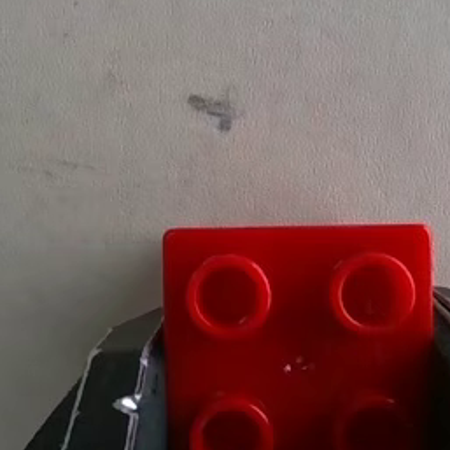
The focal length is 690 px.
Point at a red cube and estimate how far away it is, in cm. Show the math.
Pixel: (298, 358)
Edge pixels: (167, 361), (430, 357)
Size in the image = sqrt((430 - 167)**2 + (361 - 357)**2) = 263 px
True size ~ 3.1 cm
Depth = focal length * true size / size in the image = 690 * 3.1 / 263 = 8.1 cm
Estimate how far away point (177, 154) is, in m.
0.109
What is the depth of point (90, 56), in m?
0.109
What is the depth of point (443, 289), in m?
0.100
